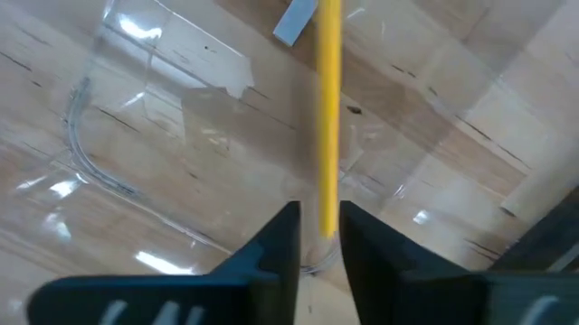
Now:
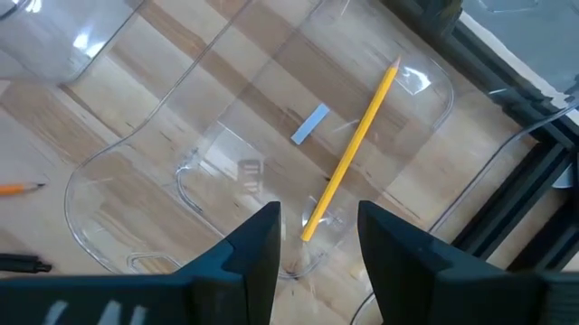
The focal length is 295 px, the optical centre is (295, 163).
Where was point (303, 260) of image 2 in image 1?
[320, 249]
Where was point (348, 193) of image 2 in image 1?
[397, 133]
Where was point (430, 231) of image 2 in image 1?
[535, 180]
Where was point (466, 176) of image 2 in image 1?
out of view
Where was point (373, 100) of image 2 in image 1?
out of view
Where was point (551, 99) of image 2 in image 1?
out of view
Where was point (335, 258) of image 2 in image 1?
hidden
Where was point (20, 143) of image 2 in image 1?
out of view
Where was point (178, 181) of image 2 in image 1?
[74, 146]
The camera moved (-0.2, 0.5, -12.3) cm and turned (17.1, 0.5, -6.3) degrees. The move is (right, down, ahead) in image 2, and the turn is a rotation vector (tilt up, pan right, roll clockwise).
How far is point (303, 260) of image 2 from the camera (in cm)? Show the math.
Match in image 1: (320, 249)
Lens distortion: small
Corrected for the turn = (320, 249) rotated by (-17.1, -0.5, 6.3) degrees = (305, 359)
Parallax in y = 359 - 260 = 99 px
Pixels from centre = 359 - 163 = 196 px
Depth = (focal length × move down - pixels from centre × move ahead) / parallax = (295 × 0.5 - 196 × (-12.3)) / 99 = (147.5 - (-2410.8)) / 99 = 2558.3 / 99 = 25.8 cm
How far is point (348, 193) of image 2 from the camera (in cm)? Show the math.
Match in image 1: (397, 133)
Lens distortion: small
Corrected for the turn = (397, 133) rotated by (-17.1, -0.5, 6.3) degrees = (394, 233)
Parallax in x = 394 - 348 = 46 px
Pixels from centre = 394 - 295 = 99 px
Depth = (focal length × move right - pixels from centre × move ahead) / parallax = (295 × (-0.2) - 99 × (-12.3)) / 46 = (-59 - (-1217.7)) / 46 = 1158.7 / 46 = 25.2 cm
